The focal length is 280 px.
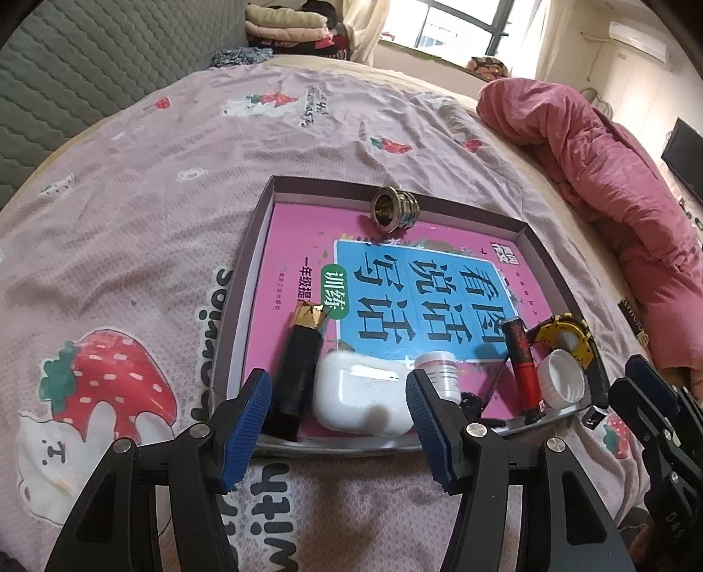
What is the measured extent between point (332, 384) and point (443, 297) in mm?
126

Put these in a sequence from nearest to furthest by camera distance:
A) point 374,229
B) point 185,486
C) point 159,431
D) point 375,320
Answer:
point 185,486 → point 159,431 → point 375,320 → point 374,229

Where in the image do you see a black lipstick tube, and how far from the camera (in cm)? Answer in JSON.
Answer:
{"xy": [299, 372], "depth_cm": 13.9}

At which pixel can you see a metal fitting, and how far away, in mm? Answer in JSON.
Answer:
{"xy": [394, 209], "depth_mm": 238}

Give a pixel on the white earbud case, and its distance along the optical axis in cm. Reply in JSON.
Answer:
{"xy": [362, 397], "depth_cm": 13.7}

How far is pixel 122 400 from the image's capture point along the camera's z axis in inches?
4.37

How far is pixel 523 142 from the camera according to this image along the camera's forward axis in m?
0.737

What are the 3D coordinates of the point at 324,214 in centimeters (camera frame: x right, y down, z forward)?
(-2.5, -6.8, 26.3)

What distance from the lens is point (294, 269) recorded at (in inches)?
8.31

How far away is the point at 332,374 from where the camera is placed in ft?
0.468

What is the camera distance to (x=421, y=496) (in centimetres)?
12.9

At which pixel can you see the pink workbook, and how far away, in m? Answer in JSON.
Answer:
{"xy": [414, 280], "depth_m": 0.229}

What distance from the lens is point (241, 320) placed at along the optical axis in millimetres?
164

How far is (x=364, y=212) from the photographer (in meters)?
0.277

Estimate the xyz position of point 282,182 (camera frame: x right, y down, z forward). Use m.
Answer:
(-0.064, -0.098, 0.250)

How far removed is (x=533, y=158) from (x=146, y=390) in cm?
108.5

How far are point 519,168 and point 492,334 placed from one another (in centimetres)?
61.5

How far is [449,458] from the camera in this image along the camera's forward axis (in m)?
0.066

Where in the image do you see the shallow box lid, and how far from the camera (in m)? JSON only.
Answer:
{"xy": [249, 280], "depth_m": 0.184}

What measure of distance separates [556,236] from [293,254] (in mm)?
400

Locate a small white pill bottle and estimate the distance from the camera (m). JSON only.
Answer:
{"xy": [438, 372], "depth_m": 0.150}

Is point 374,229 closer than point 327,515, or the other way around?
point 327,515

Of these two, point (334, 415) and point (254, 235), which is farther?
point (254, 235)
